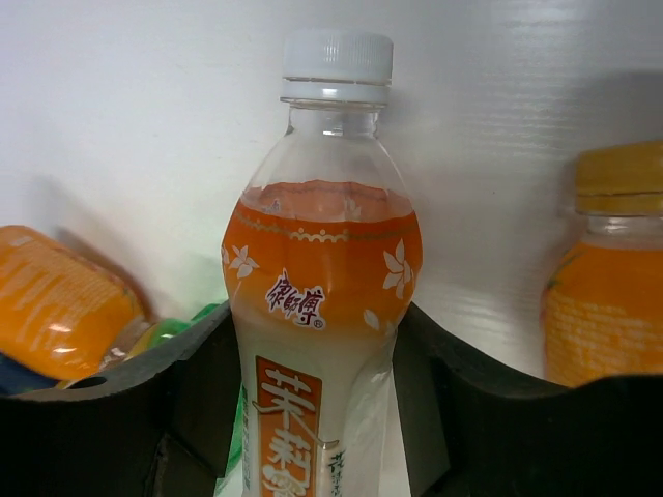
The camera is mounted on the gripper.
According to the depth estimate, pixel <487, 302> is 16.9 cm from the camera.
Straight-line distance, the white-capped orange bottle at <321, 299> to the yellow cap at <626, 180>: 8.6 cm.
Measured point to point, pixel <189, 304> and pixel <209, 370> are 14.7 cm apart.
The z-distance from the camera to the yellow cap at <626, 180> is 10.7 cm.
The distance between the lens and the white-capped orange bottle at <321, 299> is 10.3 cm.
